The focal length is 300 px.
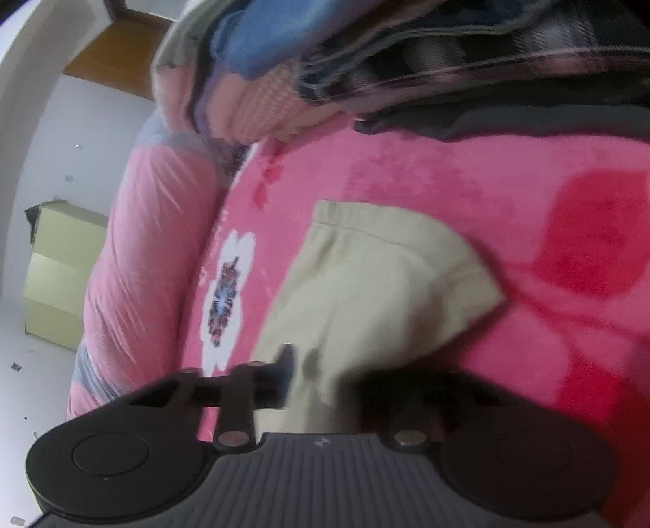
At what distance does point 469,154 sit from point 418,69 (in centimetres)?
4.7

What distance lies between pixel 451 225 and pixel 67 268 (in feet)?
7.985

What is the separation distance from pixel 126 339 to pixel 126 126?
2166 mm

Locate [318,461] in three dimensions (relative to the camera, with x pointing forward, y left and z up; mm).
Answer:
(52, 1, -36)

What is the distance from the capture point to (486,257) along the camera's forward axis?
0.099 meters

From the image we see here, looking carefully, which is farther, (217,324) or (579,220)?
(217,324)

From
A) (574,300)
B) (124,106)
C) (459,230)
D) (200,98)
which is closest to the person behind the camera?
(574,300)

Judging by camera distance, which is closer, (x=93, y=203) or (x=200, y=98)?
(x=200, y=98)

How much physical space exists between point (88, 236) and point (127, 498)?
7.735ft

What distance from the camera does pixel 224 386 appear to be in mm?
81

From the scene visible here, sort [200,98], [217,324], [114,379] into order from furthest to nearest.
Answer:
[114,379] → [217,324] → [200,98]

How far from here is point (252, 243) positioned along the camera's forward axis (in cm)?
40.7

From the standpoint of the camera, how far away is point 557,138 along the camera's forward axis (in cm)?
8.3

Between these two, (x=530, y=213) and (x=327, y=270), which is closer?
(x=530, y=213)

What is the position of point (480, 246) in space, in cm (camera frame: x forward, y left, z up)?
(10.4, -6.1, 1.2)

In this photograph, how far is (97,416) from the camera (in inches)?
2.13

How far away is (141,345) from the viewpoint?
1.929 ft

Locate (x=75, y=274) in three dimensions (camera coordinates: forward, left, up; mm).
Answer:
(1681, 1786, 31)

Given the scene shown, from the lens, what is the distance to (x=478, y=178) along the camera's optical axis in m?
0.118

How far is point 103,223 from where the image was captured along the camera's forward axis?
181.3 cm

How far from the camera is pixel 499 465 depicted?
44 millimetres

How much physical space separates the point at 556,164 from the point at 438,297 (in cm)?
7.1

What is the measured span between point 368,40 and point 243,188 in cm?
50.2
